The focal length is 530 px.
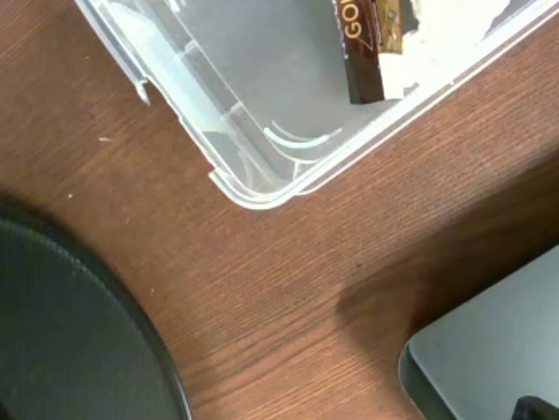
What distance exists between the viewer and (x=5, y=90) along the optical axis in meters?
0.351

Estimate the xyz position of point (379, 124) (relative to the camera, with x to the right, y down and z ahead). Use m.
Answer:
(0.056, -0.048, 0.300)

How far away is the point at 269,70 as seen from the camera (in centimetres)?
31.9

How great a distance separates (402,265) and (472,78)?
0.114m

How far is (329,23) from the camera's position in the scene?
31.0 centimetres

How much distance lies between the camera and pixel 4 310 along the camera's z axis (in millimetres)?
359

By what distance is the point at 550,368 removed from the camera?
0.307 m

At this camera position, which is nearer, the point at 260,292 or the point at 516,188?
the point at 516,188

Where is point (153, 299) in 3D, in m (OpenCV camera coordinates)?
(-0.084, 0.059, 0.345)

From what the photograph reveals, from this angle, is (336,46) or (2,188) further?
(2,188)

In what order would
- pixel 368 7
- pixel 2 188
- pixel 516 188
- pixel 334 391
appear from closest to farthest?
1. pixel 368 7
2. pixel 516 188
3. pixel 334 391
4. pixel 2 188

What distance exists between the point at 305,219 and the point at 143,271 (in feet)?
0.371

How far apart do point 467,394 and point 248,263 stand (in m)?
0.154

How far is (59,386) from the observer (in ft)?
1.172

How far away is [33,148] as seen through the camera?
1.151 feet

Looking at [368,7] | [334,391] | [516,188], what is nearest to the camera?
[368,7]

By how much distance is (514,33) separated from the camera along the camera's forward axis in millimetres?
300

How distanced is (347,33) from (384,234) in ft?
0.385

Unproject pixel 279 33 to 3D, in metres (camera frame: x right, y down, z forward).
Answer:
(0.000, -0.105, 0.316)

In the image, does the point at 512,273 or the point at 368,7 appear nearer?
the point at 368,7

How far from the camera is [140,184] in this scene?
34.1 cm

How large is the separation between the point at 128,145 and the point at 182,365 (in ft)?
0.492

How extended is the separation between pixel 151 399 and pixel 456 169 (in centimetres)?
24.4
